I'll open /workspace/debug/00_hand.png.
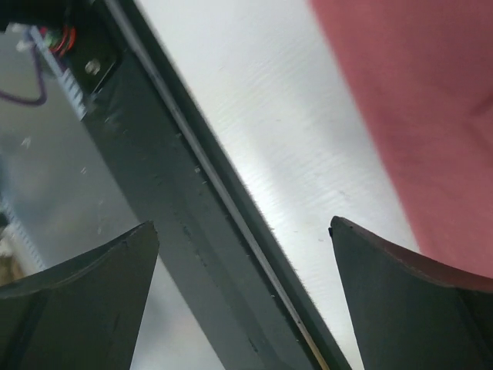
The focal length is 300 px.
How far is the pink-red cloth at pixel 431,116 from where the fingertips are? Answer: 14.2 centimeters
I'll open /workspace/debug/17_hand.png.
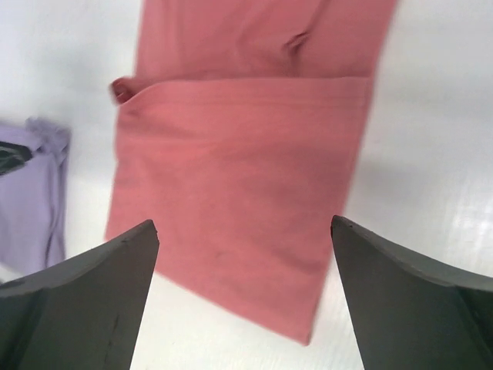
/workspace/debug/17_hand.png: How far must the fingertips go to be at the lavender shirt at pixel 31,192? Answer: 40.7 centimeters
